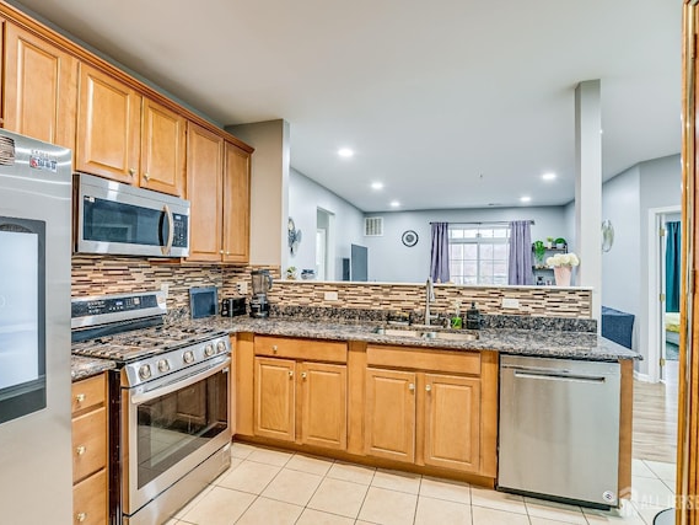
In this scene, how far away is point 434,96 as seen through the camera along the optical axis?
281 centimetres

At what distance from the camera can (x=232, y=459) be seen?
2551 mm

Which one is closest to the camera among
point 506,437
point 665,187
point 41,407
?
point 41,407

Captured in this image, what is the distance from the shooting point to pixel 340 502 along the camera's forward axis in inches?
82.6

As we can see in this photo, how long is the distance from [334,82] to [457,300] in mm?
1802

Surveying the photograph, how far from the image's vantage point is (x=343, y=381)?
2.45 meters

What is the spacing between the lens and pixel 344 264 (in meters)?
7.16

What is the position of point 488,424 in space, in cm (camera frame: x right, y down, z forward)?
(82, 95, 217)

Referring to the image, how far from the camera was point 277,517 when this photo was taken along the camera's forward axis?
1.97 metres

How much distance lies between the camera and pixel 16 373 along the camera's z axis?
1.23 m

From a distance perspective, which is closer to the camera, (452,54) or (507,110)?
(452,54)

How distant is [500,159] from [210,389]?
3.96 m

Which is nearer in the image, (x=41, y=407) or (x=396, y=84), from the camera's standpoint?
(x=41, y=407)

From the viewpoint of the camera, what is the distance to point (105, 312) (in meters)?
2.25

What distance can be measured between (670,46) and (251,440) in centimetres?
365

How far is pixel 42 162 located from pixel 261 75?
161 cm

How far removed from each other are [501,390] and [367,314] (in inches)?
45.6

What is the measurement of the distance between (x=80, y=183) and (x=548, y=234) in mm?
7810

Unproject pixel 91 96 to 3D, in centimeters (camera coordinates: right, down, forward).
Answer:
(-135, -87, 199)

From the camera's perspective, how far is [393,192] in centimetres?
645

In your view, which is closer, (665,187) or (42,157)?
(42,157)

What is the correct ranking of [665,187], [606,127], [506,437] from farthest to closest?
1. [665,187]
2. [606,127]
3. [506,437]

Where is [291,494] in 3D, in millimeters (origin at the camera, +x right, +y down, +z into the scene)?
(-330, 1338, 2159)
